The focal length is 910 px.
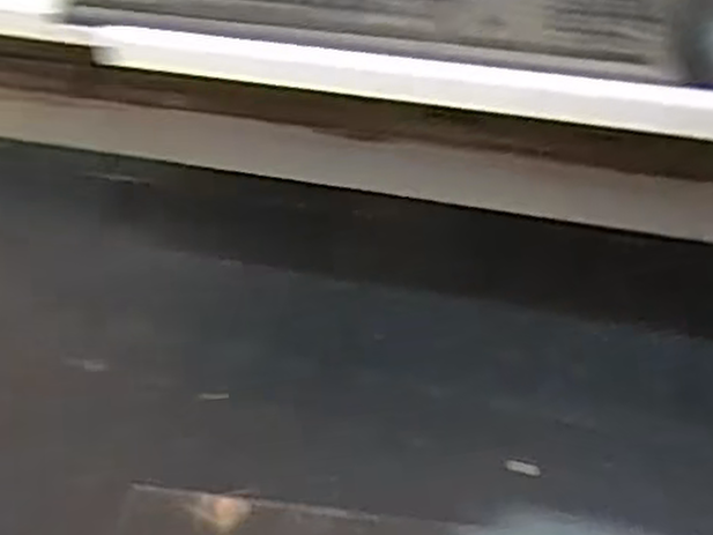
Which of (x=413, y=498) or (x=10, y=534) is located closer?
(x=10, y=534)

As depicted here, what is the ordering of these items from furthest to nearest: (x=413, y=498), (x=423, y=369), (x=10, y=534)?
1. (x=423, y=369)
2. (x=413, y=498)
3. (x=10, y=534)

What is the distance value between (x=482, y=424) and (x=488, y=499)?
59 millimetres

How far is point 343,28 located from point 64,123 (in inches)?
19.12

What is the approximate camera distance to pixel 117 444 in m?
0.62

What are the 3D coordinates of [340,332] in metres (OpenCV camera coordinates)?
(-0.013, 0.050, 0.699)

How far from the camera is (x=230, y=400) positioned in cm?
66.1

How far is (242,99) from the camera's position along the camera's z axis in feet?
3.37

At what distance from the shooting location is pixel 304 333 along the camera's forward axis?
2.291 ft

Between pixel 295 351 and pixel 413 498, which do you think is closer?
pixel 413 498

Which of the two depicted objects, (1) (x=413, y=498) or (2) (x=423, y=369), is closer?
(1) (x=413, y=498)

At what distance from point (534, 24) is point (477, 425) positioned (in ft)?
0.91

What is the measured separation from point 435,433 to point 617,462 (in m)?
0.12

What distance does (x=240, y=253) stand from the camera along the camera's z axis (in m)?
0.89

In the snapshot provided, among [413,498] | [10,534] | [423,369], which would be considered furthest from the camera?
[423,369]

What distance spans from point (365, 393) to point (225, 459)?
0.12 meters

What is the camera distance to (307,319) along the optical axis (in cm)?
70.5

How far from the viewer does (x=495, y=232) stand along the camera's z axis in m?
0.89

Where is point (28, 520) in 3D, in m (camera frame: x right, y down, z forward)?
(-0.211, 0.162, 0.562)

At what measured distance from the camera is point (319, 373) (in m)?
0.68

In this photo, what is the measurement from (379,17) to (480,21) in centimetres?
7.1

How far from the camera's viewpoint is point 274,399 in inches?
26.19

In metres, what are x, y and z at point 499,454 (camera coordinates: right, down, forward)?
(0.099, 0.130, 0.631)
